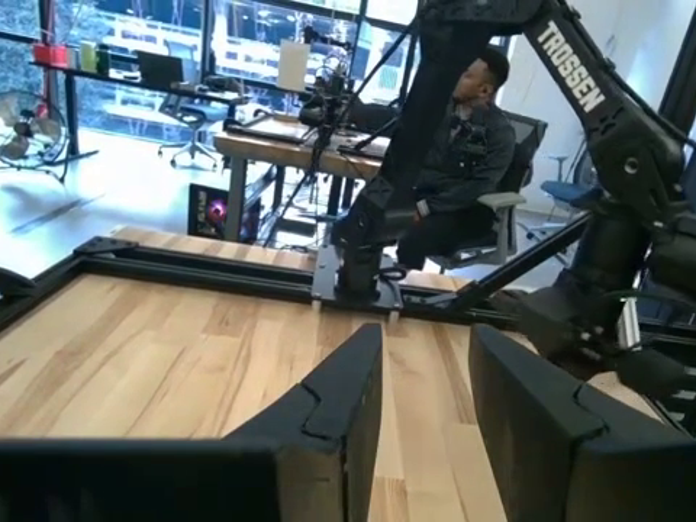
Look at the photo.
Ranking the surface at (556, 164) and the surface at (585, 286) by depth, the farther comes out as the surface at (556, 164).
The range from the camera to the surface at (122, 77) is 3.66 m.
The estimated depth of the surface at (86, 219) from the camera is 3.03 m.
